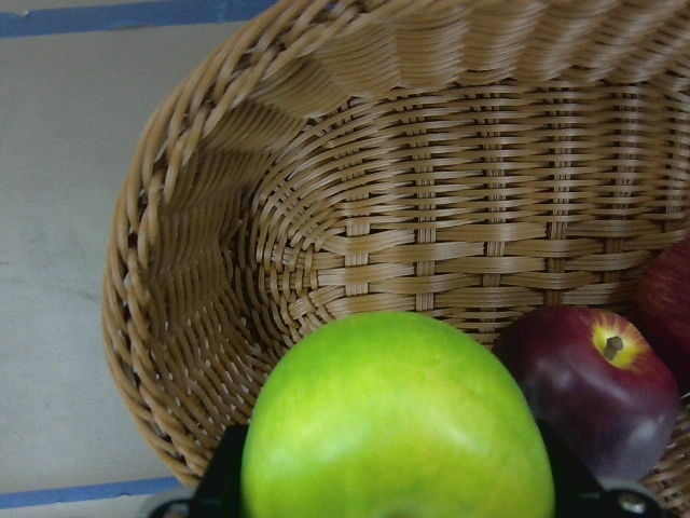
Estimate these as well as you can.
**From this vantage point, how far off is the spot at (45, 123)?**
~216mm

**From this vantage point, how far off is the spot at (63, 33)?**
~207mm

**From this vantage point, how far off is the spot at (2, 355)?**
~245mm

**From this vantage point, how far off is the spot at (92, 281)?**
~238mm

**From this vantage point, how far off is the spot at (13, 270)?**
~233mm

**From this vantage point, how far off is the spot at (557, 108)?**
~228mm

